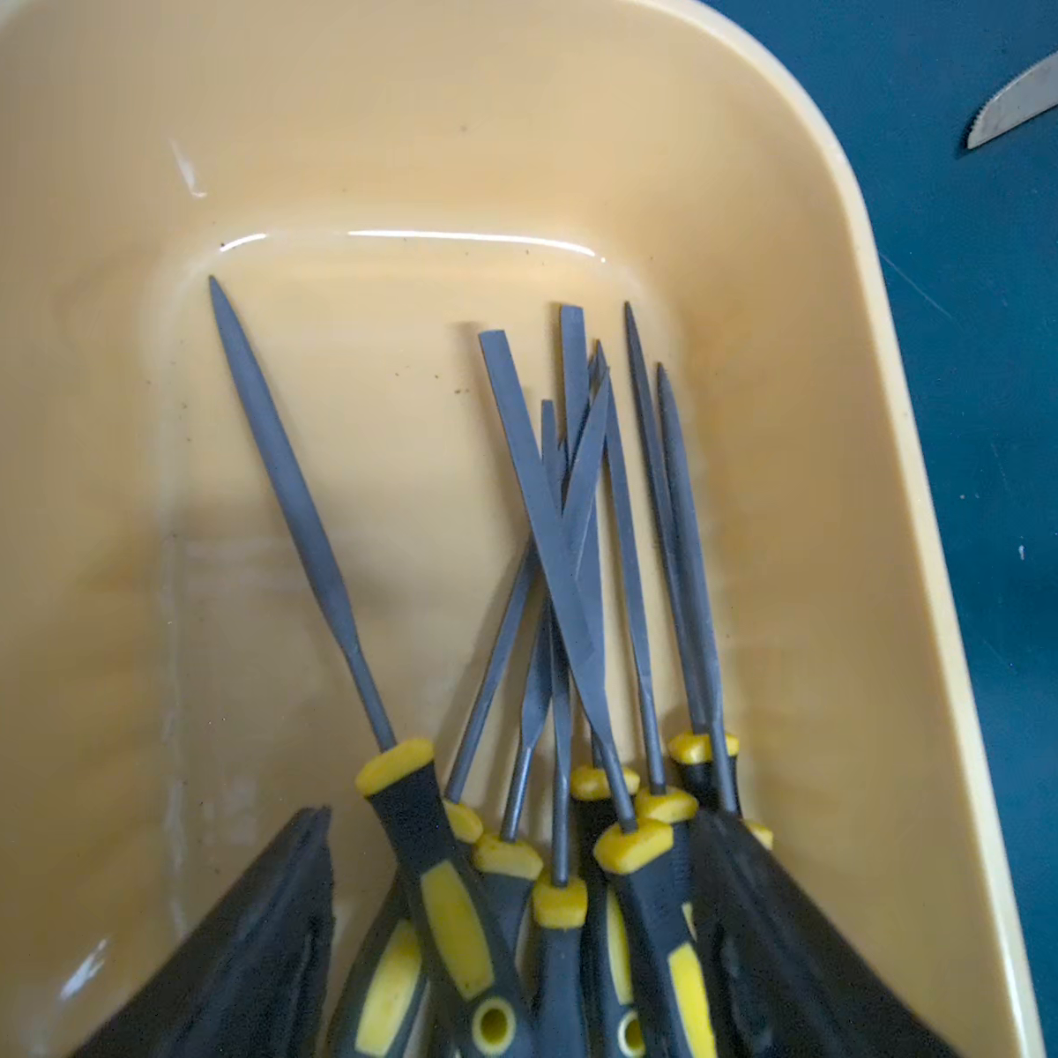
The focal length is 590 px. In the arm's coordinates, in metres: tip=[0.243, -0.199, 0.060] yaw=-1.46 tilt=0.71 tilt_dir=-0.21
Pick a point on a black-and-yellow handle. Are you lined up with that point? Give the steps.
Black-and-yellow handle: pixel (477, 1001)
Spot straight below the gripper: (468, 784)
Offset right in the picture ≈ -0.002 m
Offset up in the picture ≈ -0.033 m
Picture right, in the arm's axes = (cos(yaw), sin(yaw)) = (cos(-1.46), sin(-1.46)) = (0.111, -0.994)
Picture up, in the arm's axes = (-sin(yaw), cos(yaw)) = (0.994, 0.111)
Move = offset right × picture right + offset up × picture up = -0.002 × (0.111, -0.994) + (-0.033) × (0.994, 0.111) = (-0.033, -0.002) m
Target = tip + move = (0.243, -0.199) + (-0.033, -0.002) = (0.210, -0.201) m
Length of the move = √((-0.033)² + (-0.002)²) = 0.033 m
Lined up (within 0.02 m)? 0.033 ≥ 0.02, so no
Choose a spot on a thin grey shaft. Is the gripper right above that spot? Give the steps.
Thin grey shaft: pixel (294, 497)
Spot straight below the gripper: (468, 784)
Offset right in the picture ≈ -0.043 m
Offset up in the picture ≈ 0.063 m
Picture right, in the arm's axes = (cos(yaw), sin(yaw)) = (cos(-1.46), sin(-1.46)) = (0.111, -0.994)
Picture up, in the arm's axes = (-sin(yaw), cos(yaw)) = (0.994, 0.111)
Move = offset right × picture right + offset up × picture up = -0.043 × (0.111, -0.994) + 0.063 × (0.994, 0.111) = (0.058, 0.050) m
Target = tip + move = (0.243, -0.199) + (0.058, 0.050) = (0.301, -0.149) m
Length of the move = √(0.058² + 0.050²) = 0.077 m
Lined up (within 0.02 m)? 0.077 ≥ 0.02, so no
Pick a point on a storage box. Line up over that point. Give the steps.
Storage box: pixel (424, 170)
Spot straight below the gripper: (468, 784)
Offset right in the picture ≈ -0.017 m
Offset up in the picture ≈ 0.141 m
Picture right, in the arm's axes = (cos(yaw), sin(yaw)) = (cos(-1.46), sin(-1.46)) = (0.111, -0.994)
Picture up, in the arm's axes = (-sin(yaw), cos(yaw)) = (0.994, 0.111)
Move = offset right × picture right + offset up × picture up = -0.017 × (0.111, -0.994) + 0.141 × (0.994, 0.111) = (0.138, 0.033) m
Target = tip + move = (0.243, -0.199) + (0.138, 0.033) = (0.381, -0.166) m
Length of the move = √(0.138² + 0.033²) = 0.142 m
Lined up to begin with (within 0.02 m)? 0.142 ≥ 0.02, so no
